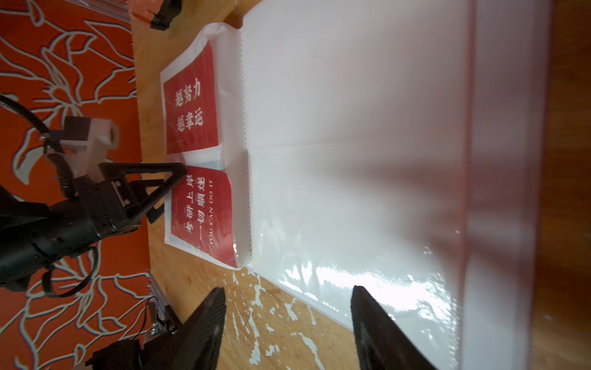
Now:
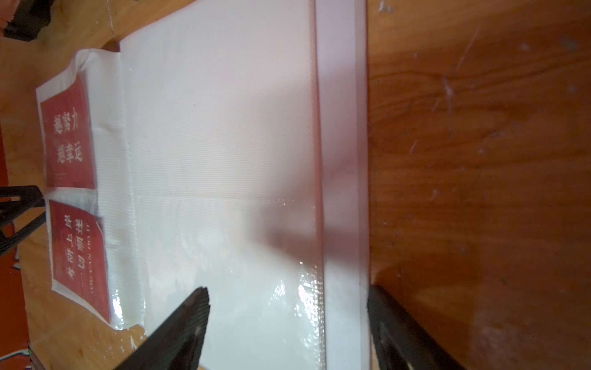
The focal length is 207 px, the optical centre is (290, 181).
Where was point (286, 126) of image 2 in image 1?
[433, 55]
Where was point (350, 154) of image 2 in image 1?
[526, 72]
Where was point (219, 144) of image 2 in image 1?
[347, 87]
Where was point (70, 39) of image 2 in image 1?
[196, 22]
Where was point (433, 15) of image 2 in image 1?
out of view
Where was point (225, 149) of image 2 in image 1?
[353, 91]
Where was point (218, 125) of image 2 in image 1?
[347, 68]
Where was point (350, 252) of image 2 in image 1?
[510, 186]
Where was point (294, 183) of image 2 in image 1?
[436, 116]
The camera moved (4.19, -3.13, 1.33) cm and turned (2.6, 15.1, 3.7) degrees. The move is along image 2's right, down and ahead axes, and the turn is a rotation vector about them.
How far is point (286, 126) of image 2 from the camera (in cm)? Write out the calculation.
Match in image 1: (433, 55)
Lens distortion: small, but non-square pixels can throw off triangulation
Depth: about 11.1 cm
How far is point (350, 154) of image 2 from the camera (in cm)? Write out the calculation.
Match in image 1: (526, 72)
Lens distortion: small, but non-square pixels can throw off triangulation
Depth: about 9.8 cm
